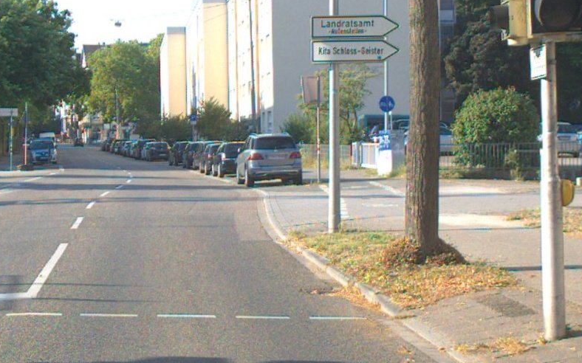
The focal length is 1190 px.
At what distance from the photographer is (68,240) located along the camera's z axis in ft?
59.7

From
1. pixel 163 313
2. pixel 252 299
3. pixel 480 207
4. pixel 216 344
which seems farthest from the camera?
pixel 480 207

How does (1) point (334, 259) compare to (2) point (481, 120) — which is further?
(2) point (481, 120)

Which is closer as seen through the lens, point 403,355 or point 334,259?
point 403,355

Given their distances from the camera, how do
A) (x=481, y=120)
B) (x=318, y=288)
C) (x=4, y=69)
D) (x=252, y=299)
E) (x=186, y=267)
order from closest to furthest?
(x=252, y=299), (x=318, y=288), (x=186, y=267), (x=481, y=120), (x=4, y=69)

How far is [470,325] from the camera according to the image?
10105 mm

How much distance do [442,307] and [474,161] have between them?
31.0 meters

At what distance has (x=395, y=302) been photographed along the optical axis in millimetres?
11572

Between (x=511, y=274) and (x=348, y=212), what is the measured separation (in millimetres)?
10716

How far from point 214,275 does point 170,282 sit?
33.9 inches

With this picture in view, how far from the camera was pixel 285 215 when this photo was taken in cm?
2220

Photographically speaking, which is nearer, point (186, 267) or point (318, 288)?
point (318, 288)

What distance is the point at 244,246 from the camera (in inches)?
687

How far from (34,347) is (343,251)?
7.19 meters

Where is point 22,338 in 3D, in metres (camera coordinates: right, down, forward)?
(-2.12, 1.19, 9.31)

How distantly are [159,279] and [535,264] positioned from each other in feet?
13.6

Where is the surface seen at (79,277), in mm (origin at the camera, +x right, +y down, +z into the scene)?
(-2412, 1047, 13480)

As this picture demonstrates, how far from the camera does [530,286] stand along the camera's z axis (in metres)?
11.7

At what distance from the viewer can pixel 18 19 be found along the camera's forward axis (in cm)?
6649

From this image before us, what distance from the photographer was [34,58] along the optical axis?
222 ft

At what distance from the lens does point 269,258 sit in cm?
1586

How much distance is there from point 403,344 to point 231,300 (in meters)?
2.91

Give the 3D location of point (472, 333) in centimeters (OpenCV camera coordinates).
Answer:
(144, 116, 983)
